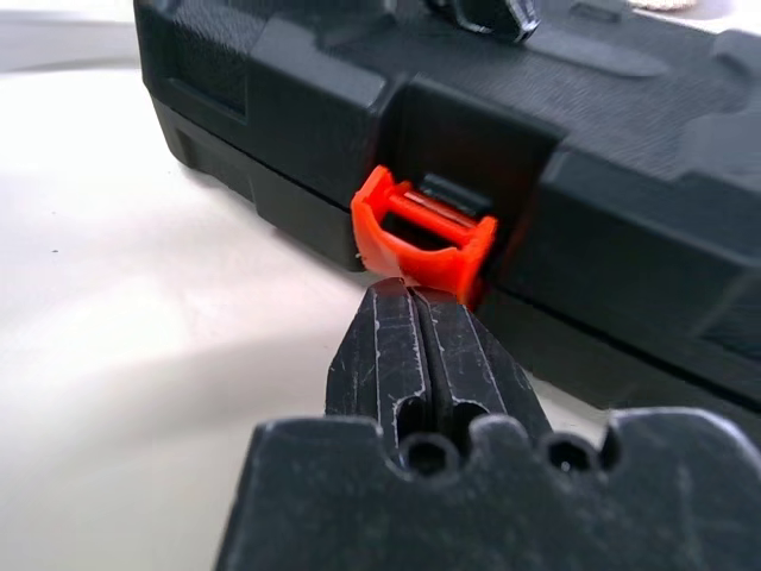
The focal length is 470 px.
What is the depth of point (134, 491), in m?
0.096
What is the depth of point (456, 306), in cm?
8.4
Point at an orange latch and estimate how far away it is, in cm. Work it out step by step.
Position in the image: (447, 268)
Endpoints: (351, 206), (480, 266)
Size in the image = sqrt((480 - 351)^2 + (266 - 206)^2) = 142 px
Real size: about 3.0 cm
Distance = focal length * real size / size in the image = 470 * 3.0 / 142 = 9.9 cm
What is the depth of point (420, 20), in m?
0.124
